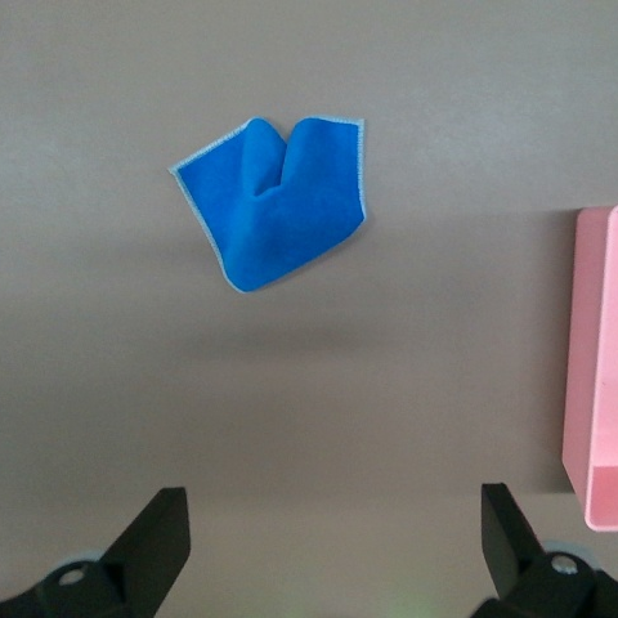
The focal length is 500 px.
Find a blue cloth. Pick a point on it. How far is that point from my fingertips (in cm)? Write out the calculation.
Where the fingertips would meet: pixel (337, 492), depth: about 16.4 cm
Blue cloth: pixel (273, 202), depth: about 45.2 cm
Ahead = object depth - fingertip depth = 45.2 - 16.4 = 28.8 cm
Right of the fingertips: about -7.7 cm
Down from the fingertips: about -15.8 cm
Total distance = sqrt(ahead^2 + right^2 + down^2) = sqrt(28.8^2 + (-7.7)^2 + (-15.8)^2) = 33.7 cm
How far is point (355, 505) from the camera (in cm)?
61.4
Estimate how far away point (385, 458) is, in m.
0.596
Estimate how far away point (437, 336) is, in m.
0.555
